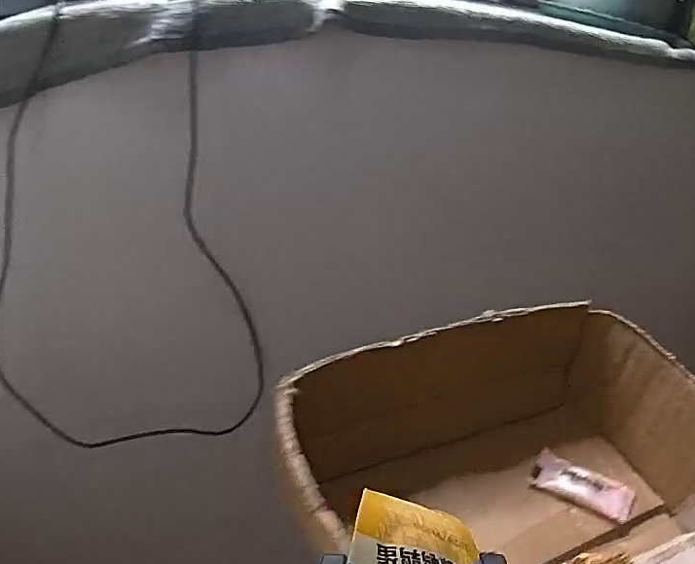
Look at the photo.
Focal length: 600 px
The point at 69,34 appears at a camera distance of thirty-six centimetres.
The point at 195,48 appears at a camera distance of thirty-nine centimetres.
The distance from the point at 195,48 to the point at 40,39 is eleven centimetres.
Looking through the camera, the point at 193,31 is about thirty-eight centimetres away.
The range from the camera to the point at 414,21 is forty-three centimetres.
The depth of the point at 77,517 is fifty-four centimetres.
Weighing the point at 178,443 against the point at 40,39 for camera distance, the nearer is the point at 40,39.
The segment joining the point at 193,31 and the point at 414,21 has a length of sixteen centimetres.
